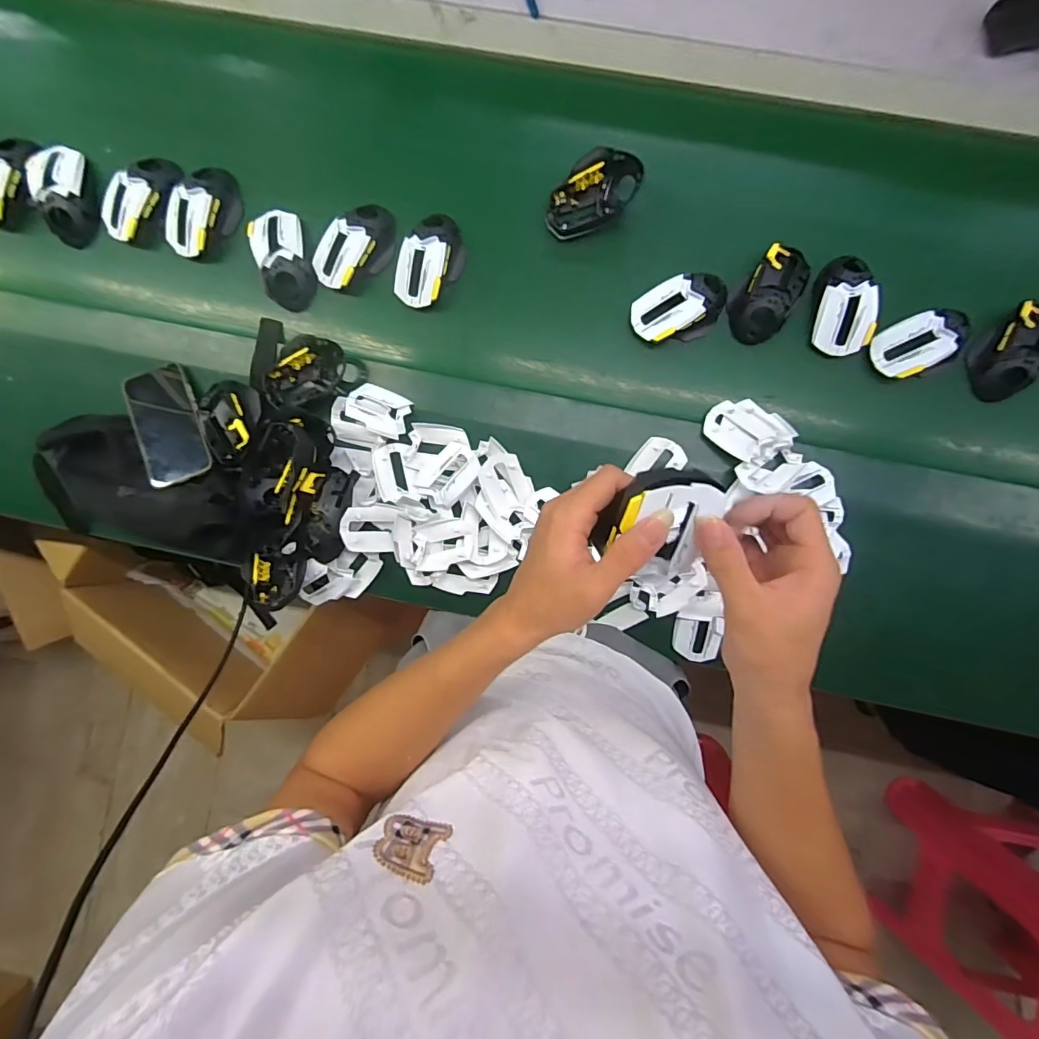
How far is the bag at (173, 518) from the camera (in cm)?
62.5
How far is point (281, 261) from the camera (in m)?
0.618
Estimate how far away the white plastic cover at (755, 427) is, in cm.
61.5
